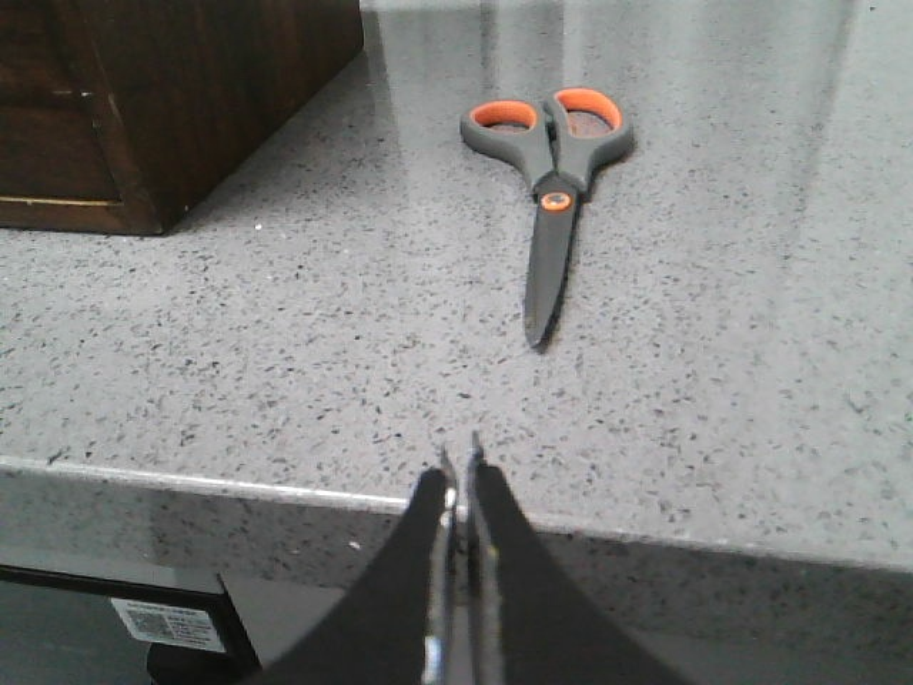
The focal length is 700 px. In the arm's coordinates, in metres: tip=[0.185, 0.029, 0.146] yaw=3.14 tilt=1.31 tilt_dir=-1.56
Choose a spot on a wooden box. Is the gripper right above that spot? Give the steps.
Wooden box: at (134, 100)
Where the gripper would land: (482, 649)
Gap right in the image ≈ -0.115 m
Gap up in the image ≈ 0.187 m
Image right, in the arm's axes = (cos(yaw), sin(yaw)) = (cos(3.14), sin(3.14)) = (-1.000, 0.002)
Image up, in the arm's axes = (-sin(yaw), cos(yaw)) = (-0.002, -1.000)
Move = gap right · image right + gap up · image up = -0.115 · (-1.000, 0.002) + 0.187 · (-0.002, -1.000) = (0.115, -0.187) m
New position = tip + move = (0.185, 0.029) + (0.115, -0.187) = (0.300, -0.158) m
Length of the move = √(0.115² + (-0.187)²) = 0.220 m
Lined up (within 0.02 m)? 0.220 ≥ 0.02, so no
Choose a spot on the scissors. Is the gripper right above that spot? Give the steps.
Scissors: at (552, 141)
Where the gripper would land: (482, 649)
Gap right in the image ≈ 0.046 m
Gap up in the image ≈ 0.243 m
Image right, in the arm's axes = (cos(yaw), sin(yaw)) = (cos(3.14), sin(3.14)) = (-1.000, 0.002)
Image up, in the arm's axes = (-sin(yaw), cos(yaw)) = (-0.002, -1.000)
Move = gap right · image right + gap up · image up = 0.046 · (-1.000, 0.002) + 0.243 · (-0.002, -1.000) = (-0.046, -0.243) m
New position = tip + move = (0.185, 0.029) + (-0.046, -0.243) = (0.139, -0.214) m
Length of the move = √((-0.046)² + (-0.243)²) = 0.247 m
Lined up (within 0.02 m)? 0.247 ≥ 0.02, so no
